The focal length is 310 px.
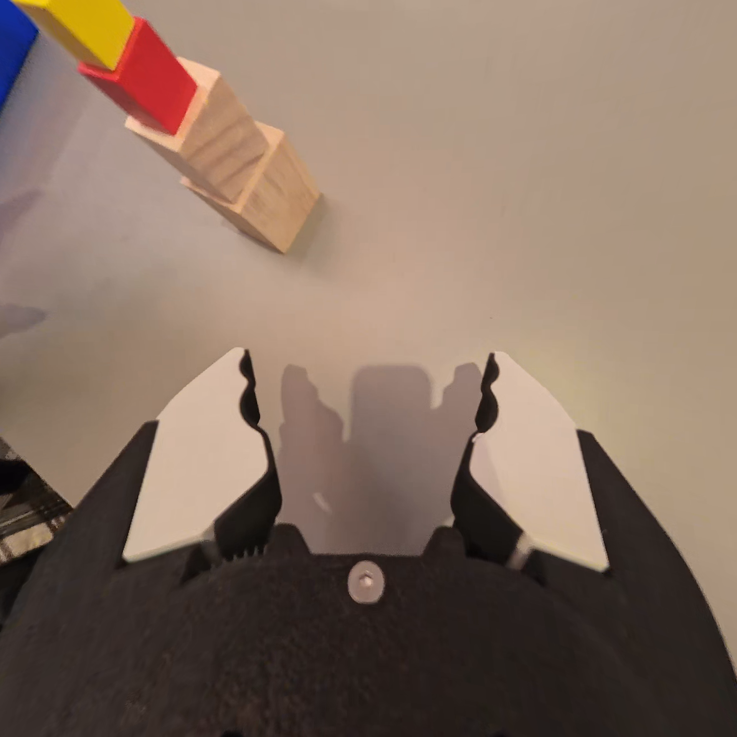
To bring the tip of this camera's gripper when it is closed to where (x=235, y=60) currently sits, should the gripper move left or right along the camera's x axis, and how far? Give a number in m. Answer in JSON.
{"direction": "left", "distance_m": 0.108}

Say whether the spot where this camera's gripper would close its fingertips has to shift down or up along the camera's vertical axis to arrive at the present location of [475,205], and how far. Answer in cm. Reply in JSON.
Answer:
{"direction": "up", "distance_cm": 9.0}

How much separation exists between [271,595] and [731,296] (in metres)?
0.229

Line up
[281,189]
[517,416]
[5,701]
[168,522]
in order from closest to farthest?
[5,701], [168,522], [517,416], [281,189]

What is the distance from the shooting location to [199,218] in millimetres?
243

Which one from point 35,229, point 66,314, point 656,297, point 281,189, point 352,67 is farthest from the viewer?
point 35,229

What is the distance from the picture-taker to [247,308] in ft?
0.734

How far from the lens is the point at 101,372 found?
25.3 cm

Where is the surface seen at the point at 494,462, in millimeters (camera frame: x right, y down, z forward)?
(30, 23, 75)

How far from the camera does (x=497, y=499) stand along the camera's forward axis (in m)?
0.066

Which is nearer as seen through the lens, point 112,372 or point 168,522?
point 168,522

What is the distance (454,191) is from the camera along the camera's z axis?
193mm

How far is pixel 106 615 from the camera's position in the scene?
0.048 metres

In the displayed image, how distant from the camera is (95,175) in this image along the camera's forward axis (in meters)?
0.279

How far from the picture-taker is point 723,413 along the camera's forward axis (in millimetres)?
147

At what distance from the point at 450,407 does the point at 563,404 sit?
0.059m

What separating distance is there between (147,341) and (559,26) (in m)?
0.348

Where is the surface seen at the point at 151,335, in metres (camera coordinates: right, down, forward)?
(-0.171, -0.026, 0.243)

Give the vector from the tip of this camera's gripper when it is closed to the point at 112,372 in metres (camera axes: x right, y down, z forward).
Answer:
(-0.207, 0.013, 0.106)

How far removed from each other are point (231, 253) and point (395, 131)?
14.3cm

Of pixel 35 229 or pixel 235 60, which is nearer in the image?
pixel 235 60

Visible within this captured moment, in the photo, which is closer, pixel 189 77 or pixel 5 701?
pixel 5 701

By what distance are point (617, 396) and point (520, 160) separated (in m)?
0.146

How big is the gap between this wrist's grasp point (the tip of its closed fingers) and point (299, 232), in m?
0.125

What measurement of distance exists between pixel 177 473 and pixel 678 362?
0.216 meters

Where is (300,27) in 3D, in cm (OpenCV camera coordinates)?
(-5.2, -26.1, 23.6)

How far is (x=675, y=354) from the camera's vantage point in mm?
155
